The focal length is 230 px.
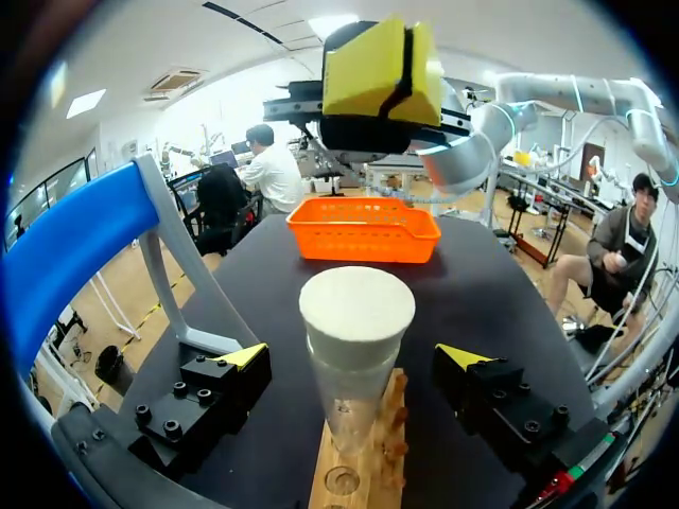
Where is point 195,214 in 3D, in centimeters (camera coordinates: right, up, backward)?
(-97.9, 32.0, -115.9)

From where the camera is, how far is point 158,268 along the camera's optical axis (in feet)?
0.65

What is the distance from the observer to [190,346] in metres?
0.27

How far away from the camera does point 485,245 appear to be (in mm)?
497

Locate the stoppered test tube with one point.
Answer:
(355, 319)

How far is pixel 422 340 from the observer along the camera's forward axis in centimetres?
28.4

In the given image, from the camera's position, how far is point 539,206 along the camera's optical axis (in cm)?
309.1

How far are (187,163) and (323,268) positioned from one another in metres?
3.67

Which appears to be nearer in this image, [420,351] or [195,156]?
[420,351]

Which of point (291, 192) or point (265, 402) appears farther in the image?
point (291, 192)

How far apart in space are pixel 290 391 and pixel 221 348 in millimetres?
116

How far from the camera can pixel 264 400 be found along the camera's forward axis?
0.21m

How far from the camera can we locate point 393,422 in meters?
0.17

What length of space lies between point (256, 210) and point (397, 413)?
1.50 meters

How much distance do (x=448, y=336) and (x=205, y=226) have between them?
1435 millimetres

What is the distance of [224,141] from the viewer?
2.61 metres

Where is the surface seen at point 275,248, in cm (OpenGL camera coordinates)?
(-17.5, 3.9, -50.6)

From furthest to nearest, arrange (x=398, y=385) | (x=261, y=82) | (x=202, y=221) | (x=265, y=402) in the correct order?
(x=261, y=82) > (x=202, y=221) > (x=265, y=402) > (x=398, y=385)
